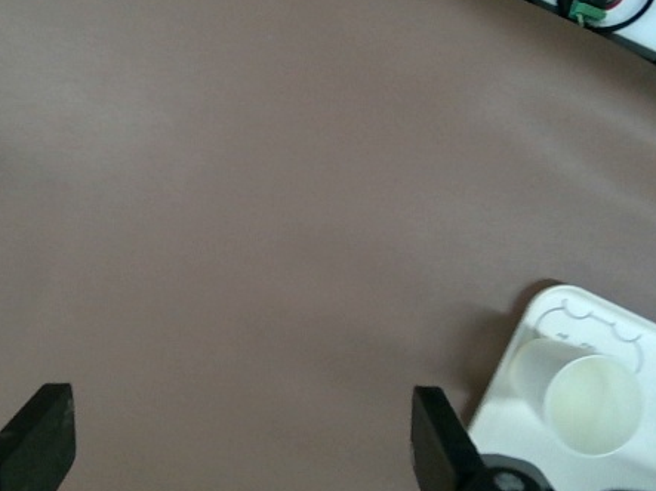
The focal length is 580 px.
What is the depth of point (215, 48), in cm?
48.2
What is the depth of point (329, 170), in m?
0.489
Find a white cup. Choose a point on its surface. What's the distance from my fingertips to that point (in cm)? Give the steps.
Where the fingertips would meet: pixel (242, 416), depth ≈ 16.4 cm
White cup: pixel (581, 392), depth ≈ 42.1 cm
Ahead = object depth - fingertip depth = 42.1 - 16.4 = 25.7 cm
Right of the fingertips ≈ 23.4 cm
Down from the fingertips ≈ 8.0 cm
Total distance = √(ahead² + right² + down²) = √(25.7² + 23.4² + 8.0²) = 35.7 cm
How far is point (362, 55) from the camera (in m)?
0.487
